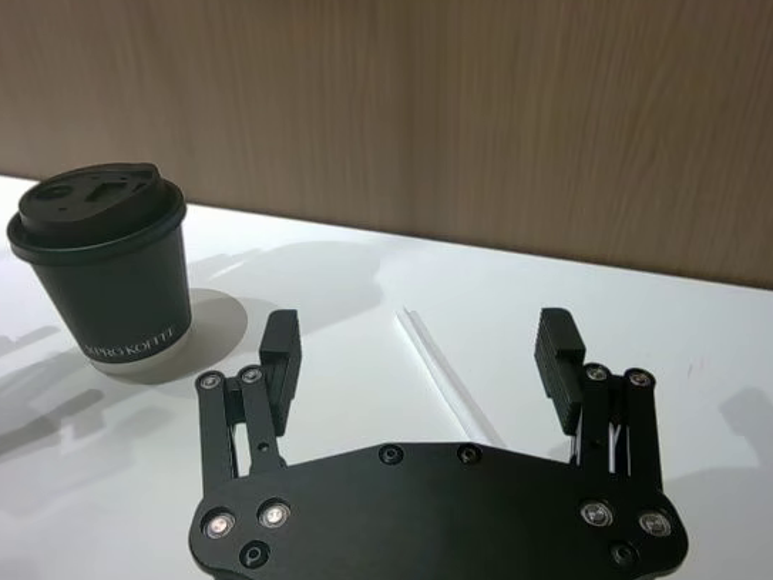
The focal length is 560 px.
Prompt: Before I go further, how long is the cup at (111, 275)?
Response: about 117 mm

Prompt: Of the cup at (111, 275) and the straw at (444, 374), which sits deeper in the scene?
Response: the straw

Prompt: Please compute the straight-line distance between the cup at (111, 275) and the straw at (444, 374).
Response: about 189 mm

